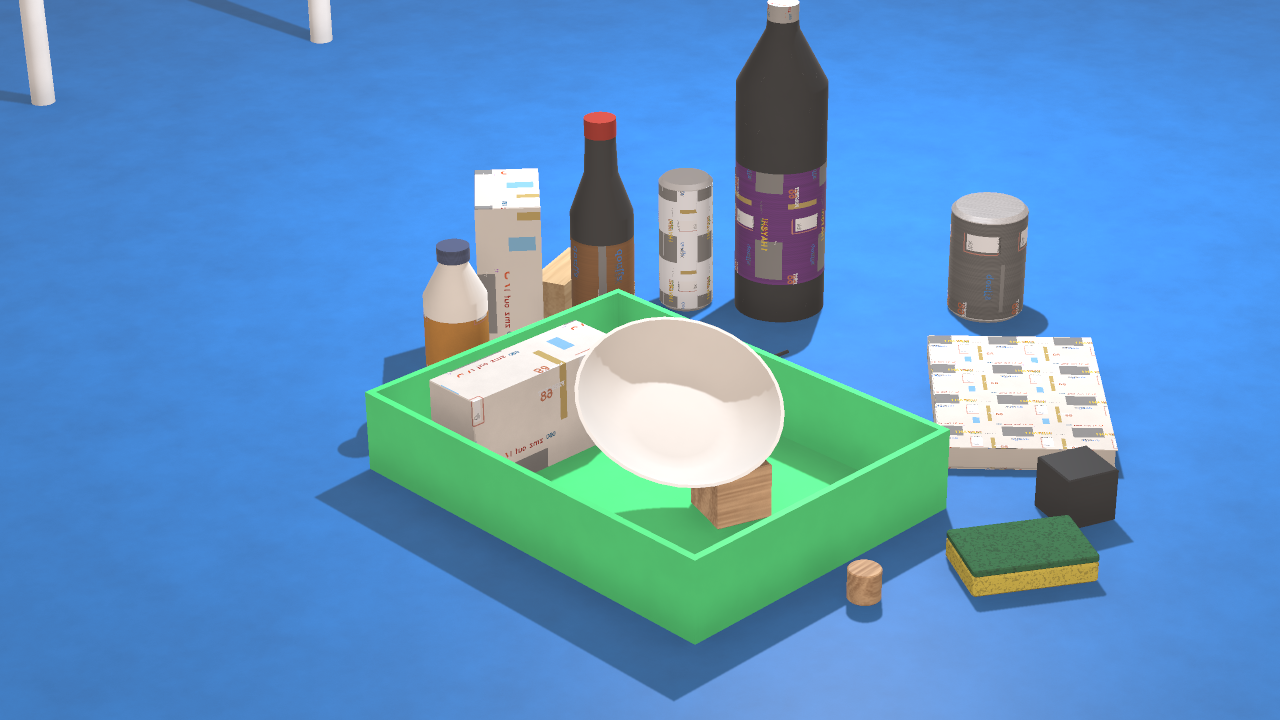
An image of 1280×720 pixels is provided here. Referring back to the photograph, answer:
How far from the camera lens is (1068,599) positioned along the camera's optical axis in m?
1.981

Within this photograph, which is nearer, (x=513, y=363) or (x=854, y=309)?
(x=513, y=363)

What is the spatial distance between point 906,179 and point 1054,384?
0.554 m

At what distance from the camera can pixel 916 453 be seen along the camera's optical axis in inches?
81.00

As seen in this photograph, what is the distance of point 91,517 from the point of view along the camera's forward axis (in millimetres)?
2116

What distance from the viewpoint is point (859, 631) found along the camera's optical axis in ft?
6.373

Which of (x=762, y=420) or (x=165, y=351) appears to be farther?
(x=165, y=351)

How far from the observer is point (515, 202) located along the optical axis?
2.291m

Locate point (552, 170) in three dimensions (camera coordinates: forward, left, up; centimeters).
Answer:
(280.9, 9.8, 21.2)

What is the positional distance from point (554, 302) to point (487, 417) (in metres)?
0.335

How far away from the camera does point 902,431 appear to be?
6.934 ft

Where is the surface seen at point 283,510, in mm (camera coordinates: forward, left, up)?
(2123, 302, -127)

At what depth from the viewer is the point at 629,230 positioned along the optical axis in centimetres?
233.9

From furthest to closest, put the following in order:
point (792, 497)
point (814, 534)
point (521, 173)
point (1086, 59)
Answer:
1. point (1086, 59)
2. point (521, 173)
3. point (792, 497)
4. point (814, 534)

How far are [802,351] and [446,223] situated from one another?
483 mm

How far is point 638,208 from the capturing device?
8.882 feet

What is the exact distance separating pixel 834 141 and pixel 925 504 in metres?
0.872
